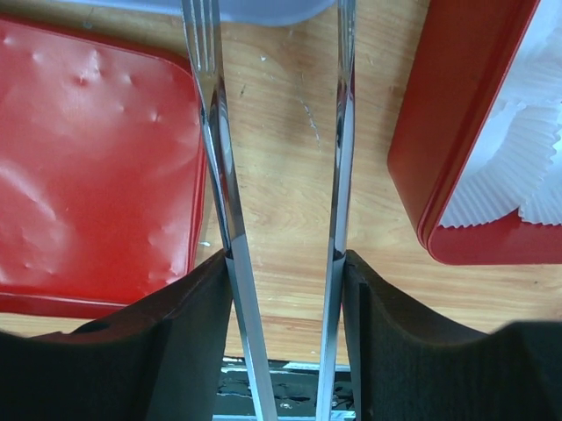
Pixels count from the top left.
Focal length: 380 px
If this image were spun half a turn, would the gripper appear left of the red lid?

yes

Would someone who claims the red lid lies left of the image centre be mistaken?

no

